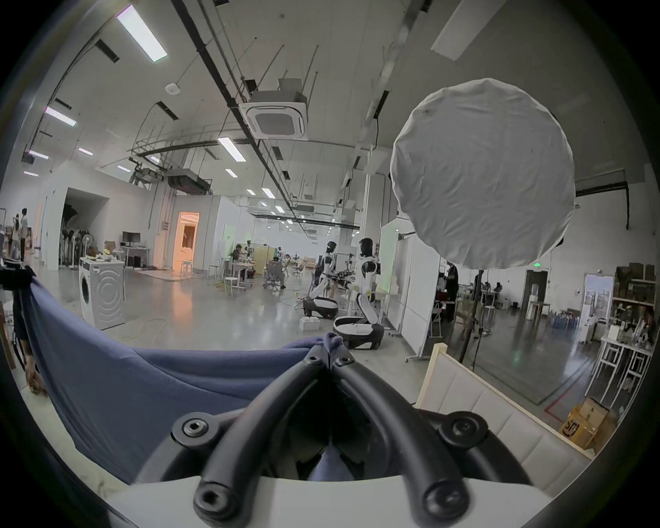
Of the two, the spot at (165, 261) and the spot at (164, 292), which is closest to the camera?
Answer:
The spot at (164, 292).
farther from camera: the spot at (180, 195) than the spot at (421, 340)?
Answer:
Yes.
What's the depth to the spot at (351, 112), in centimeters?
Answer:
About 395 cm.
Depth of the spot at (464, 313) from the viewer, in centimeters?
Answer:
About 346 cm.
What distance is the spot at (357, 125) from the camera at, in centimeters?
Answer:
About 445 cm.
